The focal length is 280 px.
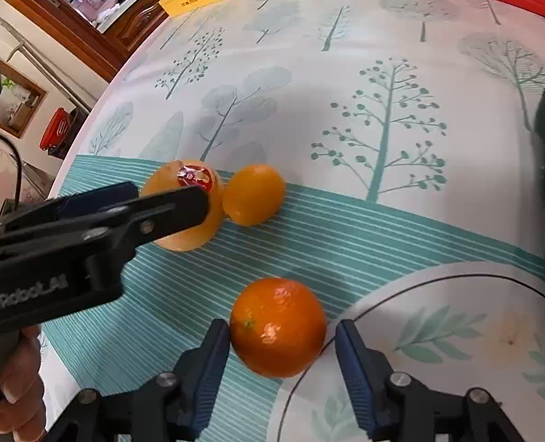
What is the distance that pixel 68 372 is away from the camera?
198mm

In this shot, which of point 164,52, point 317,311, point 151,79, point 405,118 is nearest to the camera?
point 317,311

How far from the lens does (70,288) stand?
0.068 metres

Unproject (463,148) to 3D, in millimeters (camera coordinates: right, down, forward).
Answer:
(113, -48, 134)

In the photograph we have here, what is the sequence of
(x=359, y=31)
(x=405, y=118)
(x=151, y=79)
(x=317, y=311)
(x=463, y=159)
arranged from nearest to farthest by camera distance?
1. (x=317, y=311)
2. (x=463, y=159)
3. (x=405, y=118)
4. (x=359, y=31)
5. (x=151, y=79)

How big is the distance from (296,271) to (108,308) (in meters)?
0.164

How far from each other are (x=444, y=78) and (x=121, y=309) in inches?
11.88

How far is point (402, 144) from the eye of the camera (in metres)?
0.150

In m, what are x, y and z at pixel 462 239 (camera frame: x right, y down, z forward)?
(0.098, 0.007, 0.119)

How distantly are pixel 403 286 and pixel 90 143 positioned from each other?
0.402 metres

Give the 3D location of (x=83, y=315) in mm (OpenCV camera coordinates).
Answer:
(-183, 84, 210)

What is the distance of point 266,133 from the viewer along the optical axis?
0.191m

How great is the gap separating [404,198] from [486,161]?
0.060m

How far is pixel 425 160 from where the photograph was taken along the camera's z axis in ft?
0.464

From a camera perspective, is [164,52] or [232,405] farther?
[164,52]

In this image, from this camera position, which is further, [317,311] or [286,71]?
[286,71]

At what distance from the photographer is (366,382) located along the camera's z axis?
0.227ft

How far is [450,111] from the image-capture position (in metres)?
0.145

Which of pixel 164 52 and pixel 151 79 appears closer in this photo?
pixel 151 79

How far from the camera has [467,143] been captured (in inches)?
5.28

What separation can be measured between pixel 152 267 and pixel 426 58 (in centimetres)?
26.4

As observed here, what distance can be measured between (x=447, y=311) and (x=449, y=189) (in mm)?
66

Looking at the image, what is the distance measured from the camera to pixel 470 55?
15.3 cm
